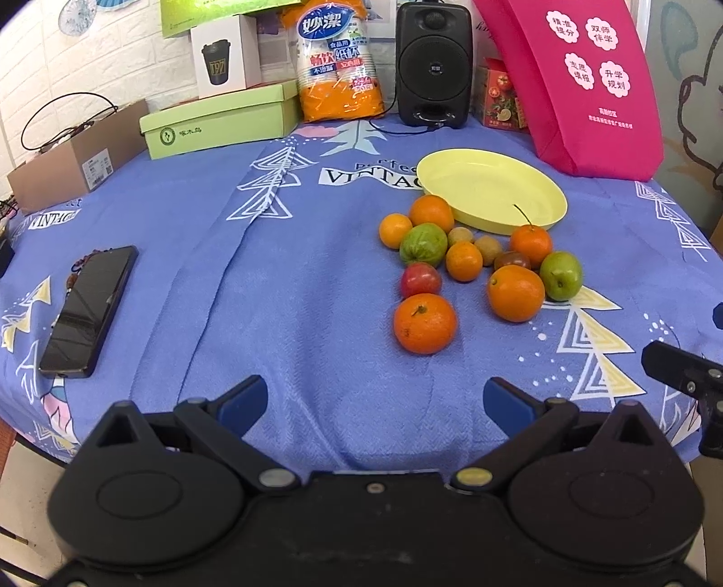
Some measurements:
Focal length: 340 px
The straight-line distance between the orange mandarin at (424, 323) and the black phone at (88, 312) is 31.9 centimeters.
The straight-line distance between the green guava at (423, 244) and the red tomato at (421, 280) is 4.1 centimeters.
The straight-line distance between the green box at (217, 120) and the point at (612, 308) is 63.7 centimeters.
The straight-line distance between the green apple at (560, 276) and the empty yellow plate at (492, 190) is 18.9 centimeters.
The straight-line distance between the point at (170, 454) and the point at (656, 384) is 28.8 centimeters.
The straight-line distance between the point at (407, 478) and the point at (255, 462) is 3.3 centimeters.
